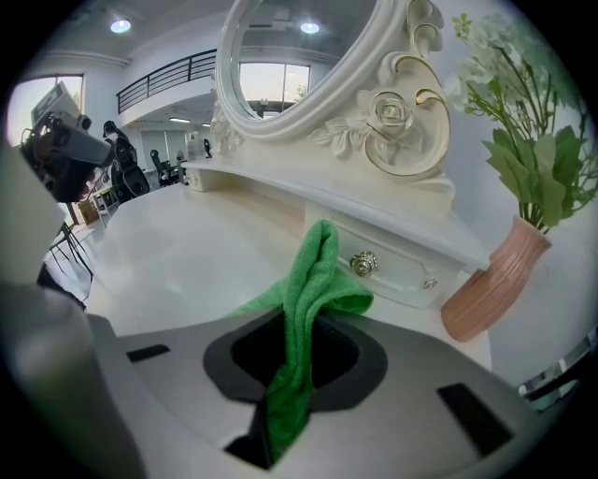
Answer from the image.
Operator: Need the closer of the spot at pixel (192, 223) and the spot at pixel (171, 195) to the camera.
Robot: spot at pixel (192, 223)
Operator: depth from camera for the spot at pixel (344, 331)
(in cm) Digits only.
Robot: 6.4
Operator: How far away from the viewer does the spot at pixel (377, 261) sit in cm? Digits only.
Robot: 11.6
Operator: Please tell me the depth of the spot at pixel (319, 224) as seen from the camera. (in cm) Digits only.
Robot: 10.4
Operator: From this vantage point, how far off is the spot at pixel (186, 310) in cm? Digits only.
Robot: 10.4
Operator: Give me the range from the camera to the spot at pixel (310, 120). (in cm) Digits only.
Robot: 19.9
